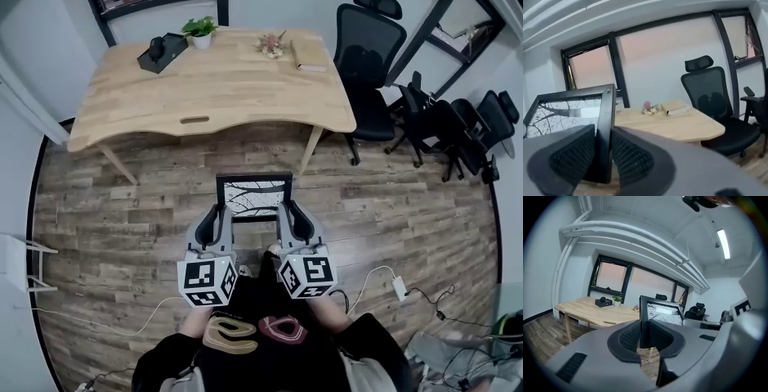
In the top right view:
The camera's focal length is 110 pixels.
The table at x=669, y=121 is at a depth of 29.3in.
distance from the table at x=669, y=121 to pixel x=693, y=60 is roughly 36.9in
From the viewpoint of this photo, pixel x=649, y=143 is 3.3in away.
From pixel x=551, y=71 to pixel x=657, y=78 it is 59.9in.
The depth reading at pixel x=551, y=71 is 43.1in.
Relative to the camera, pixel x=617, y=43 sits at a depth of 55.9in.
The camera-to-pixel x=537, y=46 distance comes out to 39.1in.
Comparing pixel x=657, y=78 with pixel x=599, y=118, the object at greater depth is pixel x=657, y=78.
